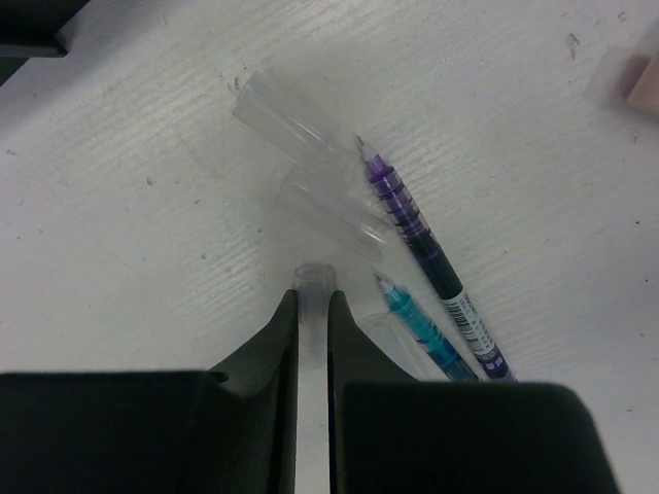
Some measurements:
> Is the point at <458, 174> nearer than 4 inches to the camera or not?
Nope.
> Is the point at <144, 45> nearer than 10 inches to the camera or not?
Yep.
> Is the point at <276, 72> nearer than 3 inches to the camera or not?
Nope.
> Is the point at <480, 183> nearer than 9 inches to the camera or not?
Yep.
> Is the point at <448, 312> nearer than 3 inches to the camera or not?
Nope.
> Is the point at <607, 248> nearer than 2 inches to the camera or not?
Nope.
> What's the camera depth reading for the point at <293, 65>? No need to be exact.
Approx. 5 inches.
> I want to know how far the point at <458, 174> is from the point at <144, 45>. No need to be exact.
Approx. 4 inches.
